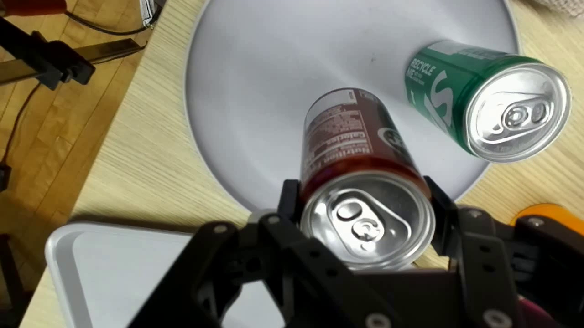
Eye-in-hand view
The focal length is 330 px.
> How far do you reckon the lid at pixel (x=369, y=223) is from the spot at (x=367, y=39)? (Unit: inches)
6.7 in
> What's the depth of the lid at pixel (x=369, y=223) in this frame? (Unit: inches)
5.4 in
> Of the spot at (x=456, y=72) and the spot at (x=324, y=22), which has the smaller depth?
The spot at (x=456, y=72)
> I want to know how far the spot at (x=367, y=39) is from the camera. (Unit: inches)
10.1 in
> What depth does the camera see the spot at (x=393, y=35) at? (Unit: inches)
10.0 in
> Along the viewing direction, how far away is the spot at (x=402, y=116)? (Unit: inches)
11.1 in
